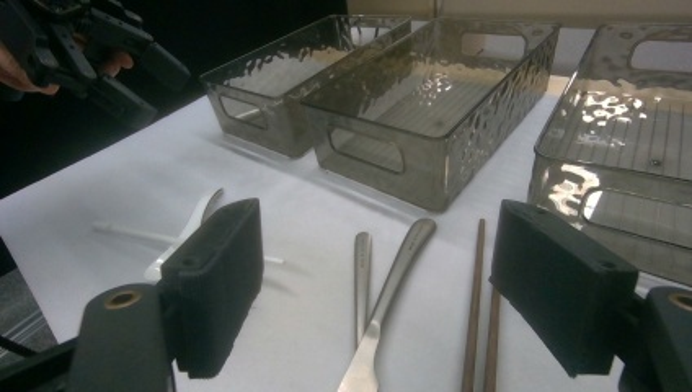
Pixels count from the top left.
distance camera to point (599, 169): 8.0 in
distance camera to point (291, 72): 21.4 in
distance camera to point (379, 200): 12.8 in
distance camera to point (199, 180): 15.8 in
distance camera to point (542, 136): 9.1 in
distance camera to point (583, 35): 21.0 in
